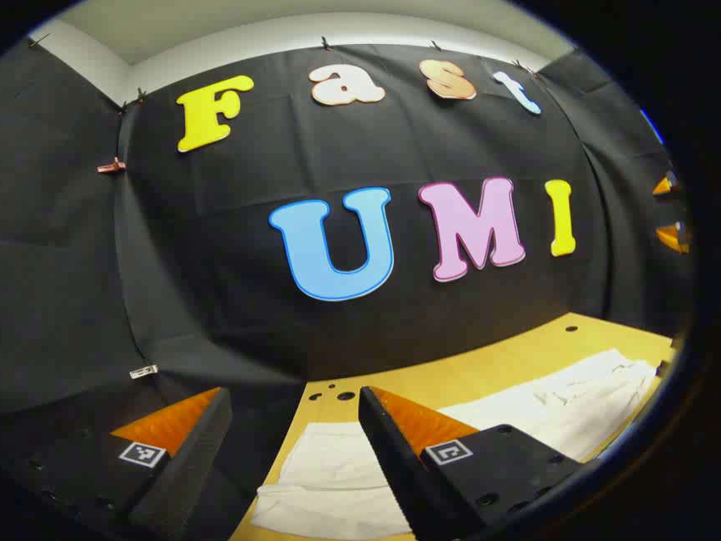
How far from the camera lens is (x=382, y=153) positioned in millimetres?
690

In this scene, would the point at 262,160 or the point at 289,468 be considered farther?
the point at 262,160

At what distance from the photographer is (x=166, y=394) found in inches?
22.83

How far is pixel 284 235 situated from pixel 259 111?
0.46 metres

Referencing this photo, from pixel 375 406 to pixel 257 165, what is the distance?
2.392ft

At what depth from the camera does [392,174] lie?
2.294ft

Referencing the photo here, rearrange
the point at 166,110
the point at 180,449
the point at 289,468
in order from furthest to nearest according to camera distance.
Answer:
1. the point at 166,110
2. the point at 289,468
3. the point at 180,449

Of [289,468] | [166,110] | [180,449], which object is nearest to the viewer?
[180,449]

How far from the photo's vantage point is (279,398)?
745 mm

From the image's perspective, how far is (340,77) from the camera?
25.68 inches

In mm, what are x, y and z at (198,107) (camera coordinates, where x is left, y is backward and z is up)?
(490, -605, 633)

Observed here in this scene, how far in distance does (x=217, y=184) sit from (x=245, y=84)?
0.44 meters

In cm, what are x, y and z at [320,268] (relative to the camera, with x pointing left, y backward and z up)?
(10.6, -69.6, 0.5)

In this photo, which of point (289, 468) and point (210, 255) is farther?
point (210, 255)

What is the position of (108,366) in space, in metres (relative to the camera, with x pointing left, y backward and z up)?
(0.646, -0.422, -0.305)

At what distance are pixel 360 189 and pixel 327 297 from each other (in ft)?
1.12

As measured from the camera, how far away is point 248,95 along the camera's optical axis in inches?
24.73

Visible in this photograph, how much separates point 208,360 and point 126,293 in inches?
14.18

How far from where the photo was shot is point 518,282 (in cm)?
77.9

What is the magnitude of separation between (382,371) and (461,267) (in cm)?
43.1

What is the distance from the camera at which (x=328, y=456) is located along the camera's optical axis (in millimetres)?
419

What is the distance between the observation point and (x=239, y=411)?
67.5 centimetres

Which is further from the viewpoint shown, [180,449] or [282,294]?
[282,294]
